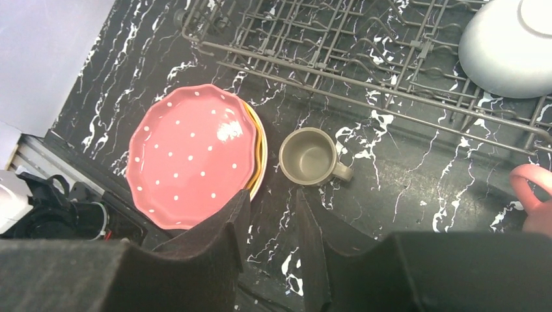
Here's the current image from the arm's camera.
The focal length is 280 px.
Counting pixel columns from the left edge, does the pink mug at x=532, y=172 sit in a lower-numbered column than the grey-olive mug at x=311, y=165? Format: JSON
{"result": "no"}
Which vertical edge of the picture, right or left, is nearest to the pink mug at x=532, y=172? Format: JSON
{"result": "right"}
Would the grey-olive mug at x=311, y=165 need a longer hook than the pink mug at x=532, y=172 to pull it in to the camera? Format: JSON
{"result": "yes"}
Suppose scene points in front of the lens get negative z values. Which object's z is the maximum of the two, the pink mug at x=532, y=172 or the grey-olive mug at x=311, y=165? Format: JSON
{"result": "the pink mug"}
